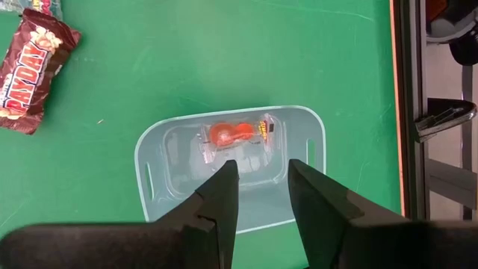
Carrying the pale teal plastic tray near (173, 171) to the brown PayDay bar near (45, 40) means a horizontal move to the left in the frame.
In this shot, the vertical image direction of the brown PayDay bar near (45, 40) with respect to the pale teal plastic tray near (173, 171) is up.
